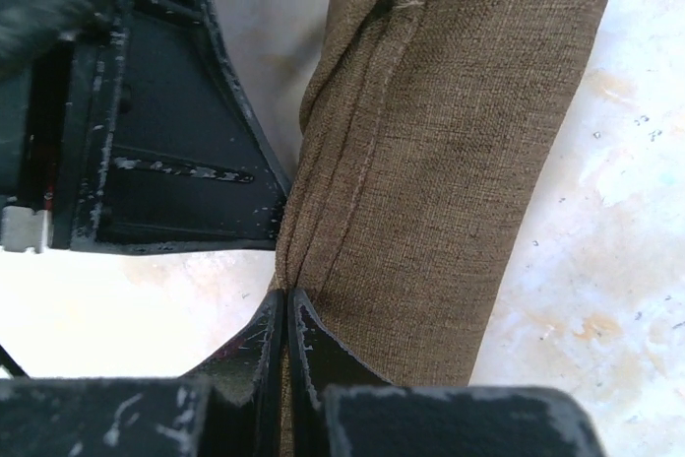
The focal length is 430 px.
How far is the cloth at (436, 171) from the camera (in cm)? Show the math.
Actual size ≈ 8.2 cm
Edges: (302, 129), (527, 200)
Size in the image = √((527 − 302)² + (200 − 129)²) = 236 px
Depth = focal length × actual size ÷ size in the image = 430 × 8.2 ÷ 236 = 14.9 cm
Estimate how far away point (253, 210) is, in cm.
14.0
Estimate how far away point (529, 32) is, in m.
0.135
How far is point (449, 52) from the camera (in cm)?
13.9
